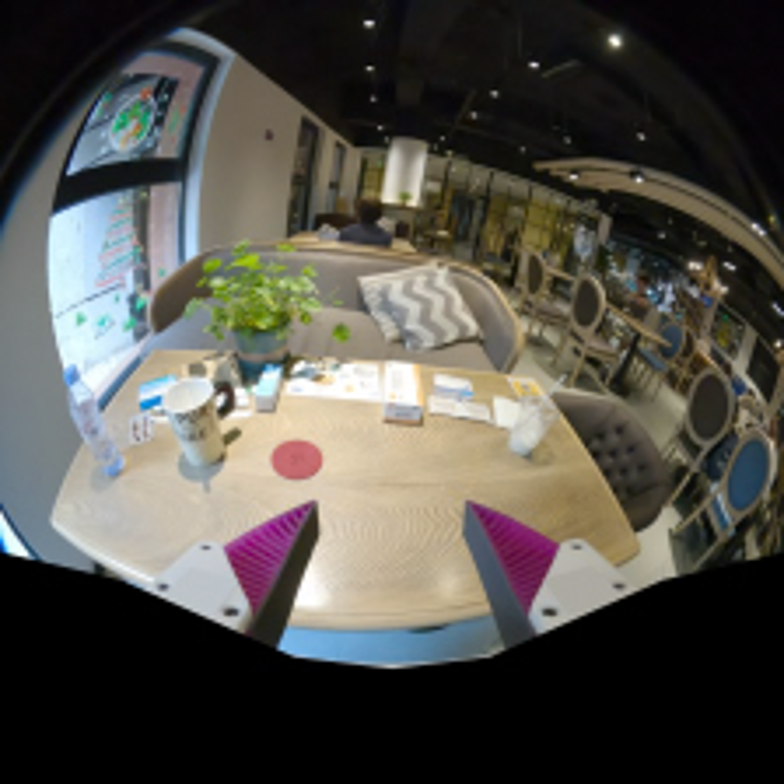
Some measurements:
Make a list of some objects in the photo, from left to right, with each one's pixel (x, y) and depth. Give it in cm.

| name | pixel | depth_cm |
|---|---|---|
| white mug | [190, 411] | 36.6 |
| green potted plant | [250, 299] | 55.3 |
| red round coaster | [295, 460] | 49.4 |
| white paper | [362, 383] | 71.1 |
| small white box | [404, 404] | 58.8 |
| white cylindrical lamp | [407, 159] | 395.9 |
| gray chevron pillow | [428, 309] | 138.3 |
| white paper | [442, 407] | 67.5 |
| gray sofa | [502, 341] | 134.8 |
| white paper | [505, 411] | 70.7 |
| clear glass cup | [537, 414] | 54.5 |
| round back chair | [586, 299] | 211.6 |
| gray tufted armchair | [621, 446] | 87.0 |

